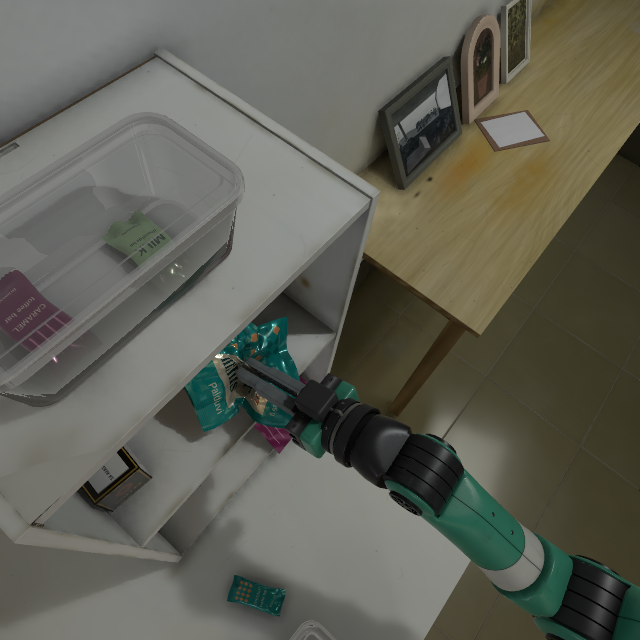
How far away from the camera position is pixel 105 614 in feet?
2.585

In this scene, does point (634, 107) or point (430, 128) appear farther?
point (634, 107)

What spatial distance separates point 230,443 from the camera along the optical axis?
63.7 cm

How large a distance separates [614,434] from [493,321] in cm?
59.5

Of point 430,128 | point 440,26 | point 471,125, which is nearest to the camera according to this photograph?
point 440,26

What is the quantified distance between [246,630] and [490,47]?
1458mm

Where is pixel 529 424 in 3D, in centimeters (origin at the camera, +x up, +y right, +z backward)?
(-38.4, 77.0, -179.1)

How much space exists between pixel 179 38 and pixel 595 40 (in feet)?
5.316

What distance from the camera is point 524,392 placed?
1848mm

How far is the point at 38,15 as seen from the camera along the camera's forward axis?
421mm

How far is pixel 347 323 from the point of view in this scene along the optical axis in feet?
6.304

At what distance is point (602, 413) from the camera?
1.836 m

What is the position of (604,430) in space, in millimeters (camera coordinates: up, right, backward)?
(-410, 1054, -1805)

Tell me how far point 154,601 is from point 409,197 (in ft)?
3.311

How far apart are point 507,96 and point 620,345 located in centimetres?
115.1

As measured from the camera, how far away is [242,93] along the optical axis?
0.697 metres

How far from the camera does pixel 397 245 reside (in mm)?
1150

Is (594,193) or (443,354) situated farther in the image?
(594,193)

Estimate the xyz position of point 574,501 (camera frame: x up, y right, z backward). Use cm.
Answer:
(-62.5, 87.6, -167.6)

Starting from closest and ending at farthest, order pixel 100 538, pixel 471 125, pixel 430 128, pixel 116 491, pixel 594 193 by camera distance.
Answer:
pixel 100 538
pixel 116 491
pixel 430 128
pixel 471 125
pixel 594 193

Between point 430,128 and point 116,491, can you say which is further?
point 430,128

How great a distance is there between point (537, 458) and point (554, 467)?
64mm

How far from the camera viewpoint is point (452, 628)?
4.824 ft
